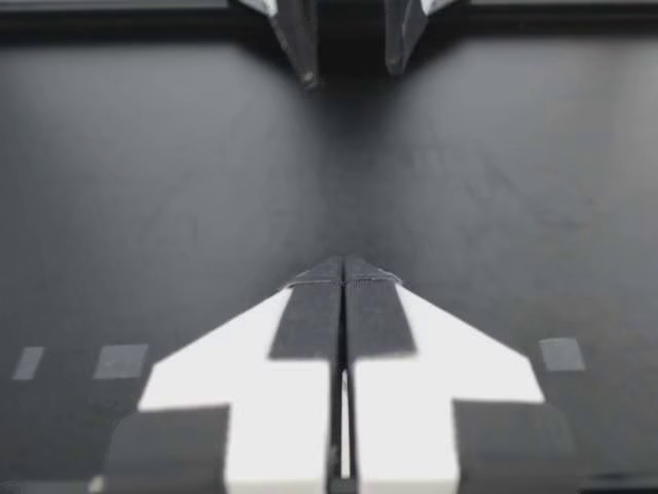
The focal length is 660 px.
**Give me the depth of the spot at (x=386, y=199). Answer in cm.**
About 39.7 centimetres

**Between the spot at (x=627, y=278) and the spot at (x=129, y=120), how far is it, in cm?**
About 33.7 centimetres

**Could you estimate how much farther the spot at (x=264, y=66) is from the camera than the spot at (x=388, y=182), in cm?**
About 9.2 centimetres

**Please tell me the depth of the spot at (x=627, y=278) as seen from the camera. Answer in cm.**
About 35.2 centimetres

